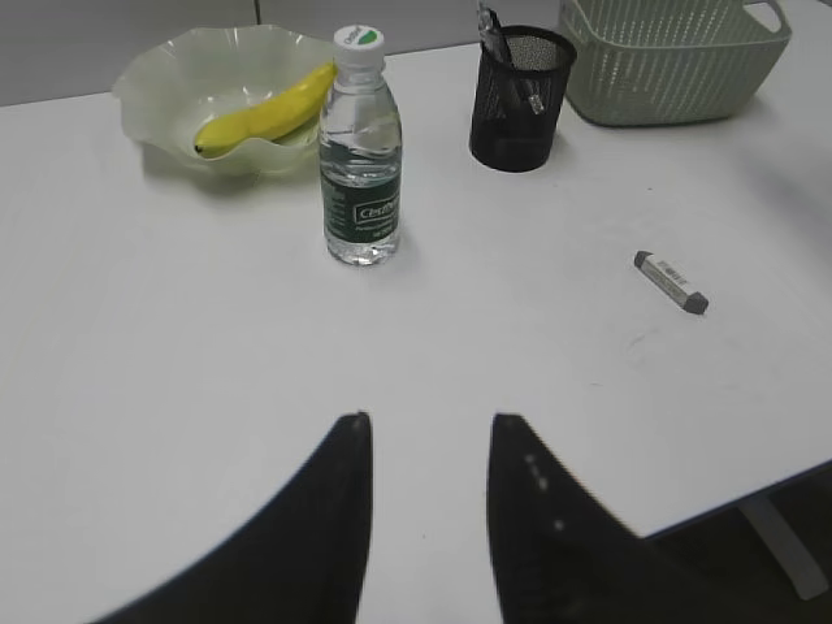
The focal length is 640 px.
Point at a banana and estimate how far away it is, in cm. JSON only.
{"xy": [278, 116], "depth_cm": 57.3}
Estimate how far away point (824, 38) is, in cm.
81.5
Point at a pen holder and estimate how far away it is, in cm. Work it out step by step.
Location: (518, 103)
Edge pixels: (496, 167), (535, 27)
Apparent size = √((535 − 496)² + (167 − 27)²) = 145 px
True size ≈ 12.6 cm
Distance = focal length × true size ÷ apparent size = 640 × 12.6 ÷ 145 = 55.6 cm
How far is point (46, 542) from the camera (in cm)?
34.6
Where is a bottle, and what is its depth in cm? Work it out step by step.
Location: (359, 116)
Edge pixels: (320, 145), (401, 145)
Apparent size = 401 − 320 = 81 px
True size ≈ 5.5 cm
Distance = focal length × true size ÷ apparent size = 640 × 5.5 ÷ 81 = 43.5 cm
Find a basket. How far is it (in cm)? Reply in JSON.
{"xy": [659, 61], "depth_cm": 58.3}
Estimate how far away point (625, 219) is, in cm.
55.4
